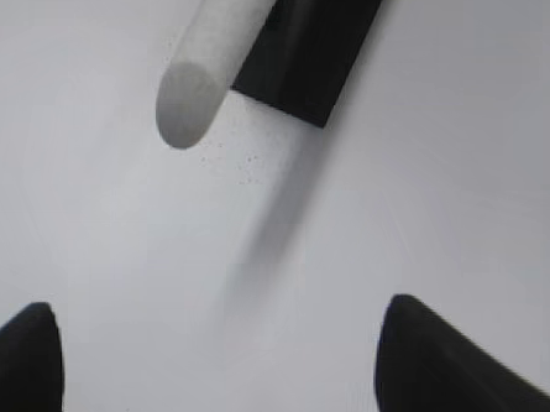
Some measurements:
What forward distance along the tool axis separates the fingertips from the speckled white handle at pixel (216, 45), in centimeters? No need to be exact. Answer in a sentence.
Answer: Depth-wise, along the approach, the speckled white handle at pixel (216, 45) lies in front of the fingers by 8 centimeters.
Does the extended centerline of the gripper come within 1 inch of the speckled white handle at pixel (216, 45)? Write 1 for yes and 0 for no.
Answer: 0
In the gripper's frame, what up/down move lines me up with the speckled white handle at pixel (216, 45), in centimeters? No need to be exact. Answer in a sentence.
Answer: The up/down offset of the speckled white handle at pixel (216, 45) from the tool axis, in gripper coordinates, is 5 centimeters up.
